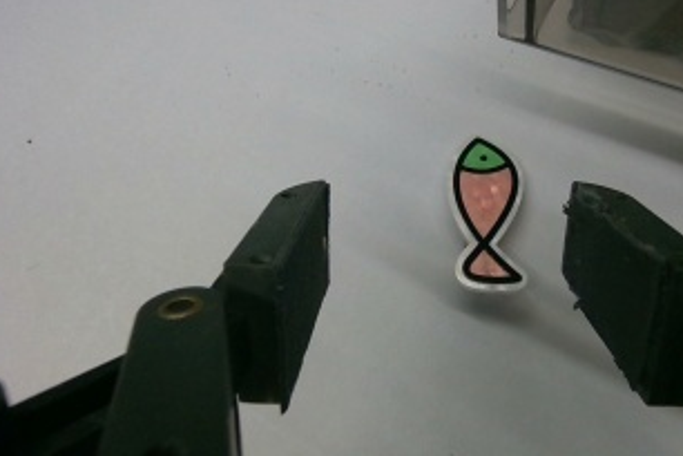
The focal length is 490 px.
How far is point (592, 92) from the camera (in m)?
0.168
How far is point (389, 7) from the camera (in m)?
0.201
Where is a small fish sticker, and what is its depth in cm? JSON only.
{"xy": [487, 177], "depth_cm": 15.9}
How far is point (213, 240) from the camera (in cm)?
17.1
